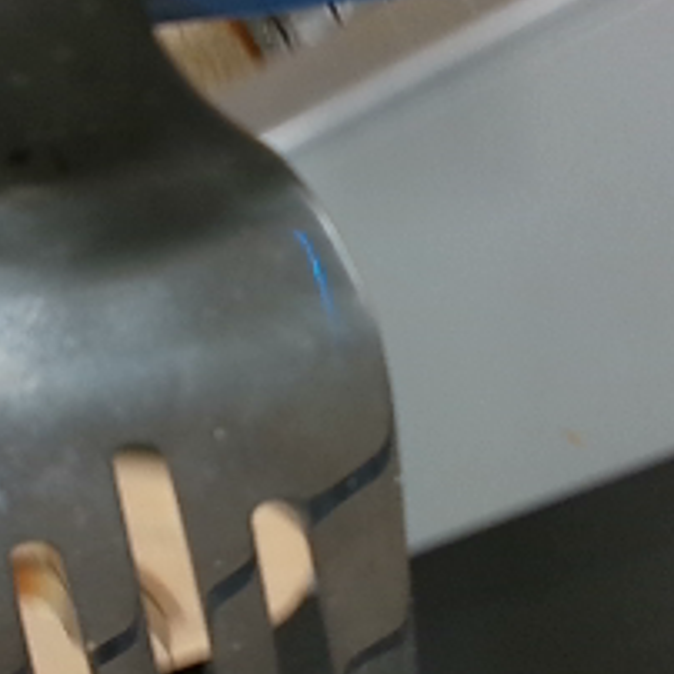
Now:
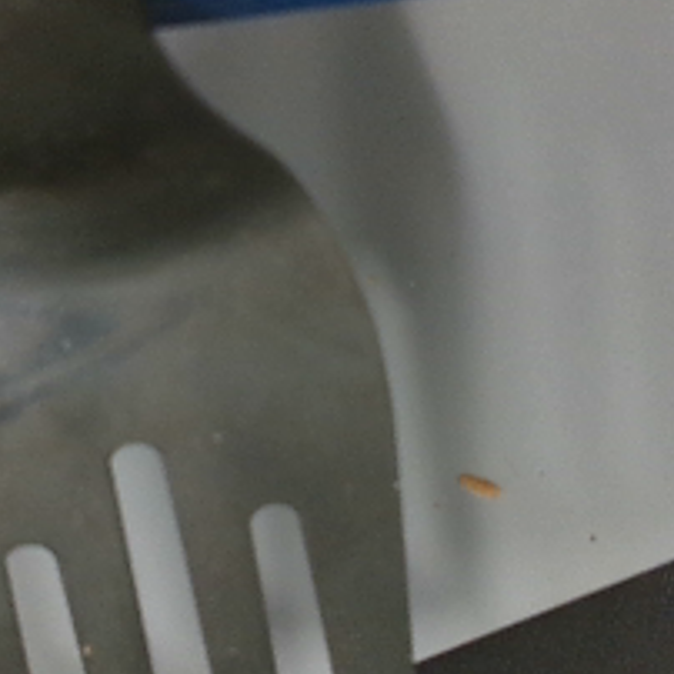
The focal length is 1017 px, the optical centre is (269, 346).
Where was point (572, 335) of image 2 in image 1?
[618, 385]
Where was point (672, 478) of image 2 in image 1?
[653, 434]
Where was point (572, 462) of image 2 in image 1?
[612, 430]
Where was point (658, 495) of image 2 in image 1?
[646, 440]
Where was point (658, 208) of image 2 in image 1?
[657, 342]
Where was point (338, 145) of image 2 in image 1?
[539, 329]
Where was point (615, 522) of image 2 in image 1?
[627, 451]
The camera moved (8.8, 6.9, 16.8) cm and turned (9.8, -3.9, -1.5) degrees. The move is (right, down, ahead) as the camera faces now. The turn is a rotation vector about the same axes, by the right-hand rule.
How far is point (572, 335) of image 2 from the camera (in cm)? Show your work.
Match in image 1: (618, 385)
Lens distortion: small
Corrected for the turn = (618, 385) rotated by (-9.8, 3.9, 1.5) degrees = (703, 576)
Shift in y = 576 - 335 = 241 px
Pixels from centre = 576 - 346 = 230 px
Depth = (focal length * move down - pixels from centre * move ahead) / shift = (1017 * 6.9 - 230 * 16.8) / 241 = (7017.3 - 3864) / 241 = 3153.3 / 241 = 13.1 cm
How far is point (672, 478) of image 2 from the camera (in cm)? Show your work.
Match in image 1: (653, 434)
Lens distortion: small
Corrected for the turn = (653, 434) rotated by (-9.8, 3.9, 1.5) degrees = (743, 631)
Shift in y = 631 - 478 = 153 px
Pixels from centre = 631 - 346 = 285 px
Depth = (focal length * move down - pixels from centre * move ahead) / shift = (1017 * 6.9 - 285 * 16.8) / 153 = (7017.3 - 4788) / 153 = 2229.3 / 153 = 14.6 cm
